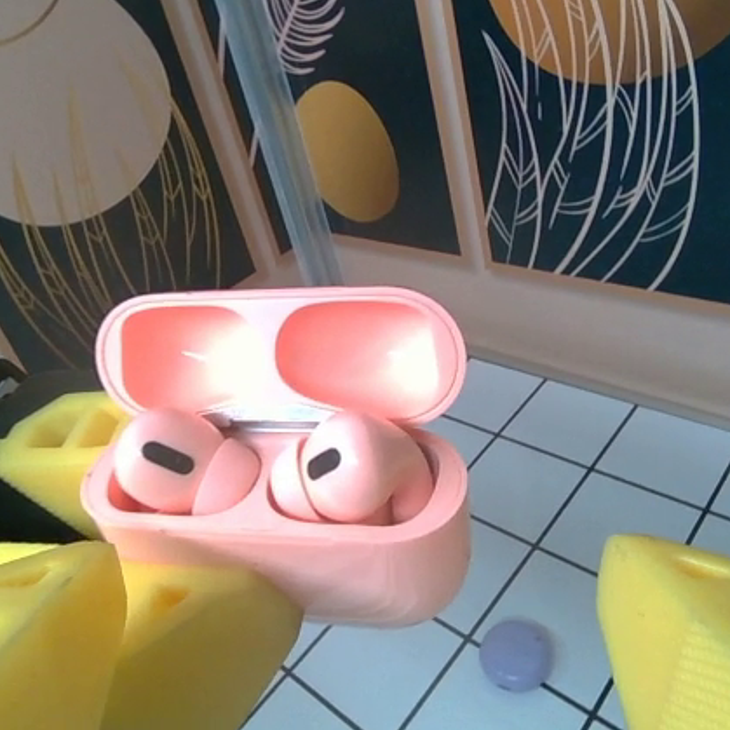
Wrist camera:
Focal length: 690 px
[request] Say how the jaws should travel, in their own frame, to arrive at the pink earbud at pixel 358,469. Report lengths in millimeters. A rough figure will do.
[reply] left: 0 millimeters / up: 14 millimeters / forward: 5 millimeters
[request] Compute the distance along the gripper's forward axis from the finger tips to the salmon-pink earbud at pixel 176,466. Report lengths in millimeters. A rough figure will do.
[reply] 15 millimeters
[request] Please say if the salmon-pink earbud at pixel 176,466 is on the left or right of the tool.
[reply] left
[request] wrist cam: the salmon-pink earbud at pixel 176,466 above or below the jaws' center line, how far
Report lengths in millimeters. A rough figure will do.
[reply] up: 7 millimeters
